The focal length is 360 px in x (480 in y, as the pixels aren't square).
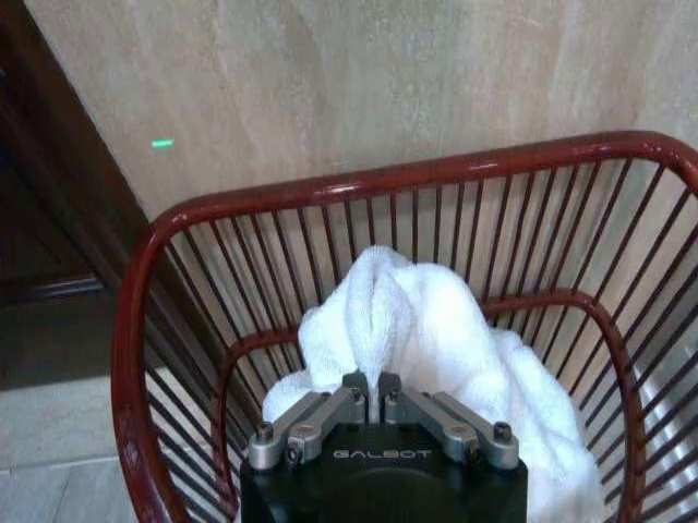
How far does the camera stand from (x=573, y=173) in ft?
0.912

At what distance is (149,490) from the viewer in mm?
202

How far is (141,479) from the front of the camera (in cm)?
20.5

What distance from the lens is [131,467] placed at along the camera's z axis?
20.7 centimetres

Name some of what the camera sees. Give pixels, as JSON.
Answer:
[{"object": "towel", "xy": [436, 328]}]

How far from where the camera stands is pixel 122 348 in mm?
244

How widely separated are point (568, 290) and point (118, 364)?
40.7cm

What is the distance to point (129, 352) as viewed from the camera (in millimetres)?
244

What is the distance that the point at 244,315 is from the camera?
0.369 m

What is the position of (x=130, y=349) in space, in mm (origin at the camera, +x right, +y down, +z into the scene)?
(-155, 43, 245)

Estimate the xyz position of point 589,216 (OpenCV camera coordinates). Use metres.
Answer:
(0.210, -0.034, 0.310)

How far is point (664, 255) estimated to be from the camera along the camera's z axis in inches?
12.82
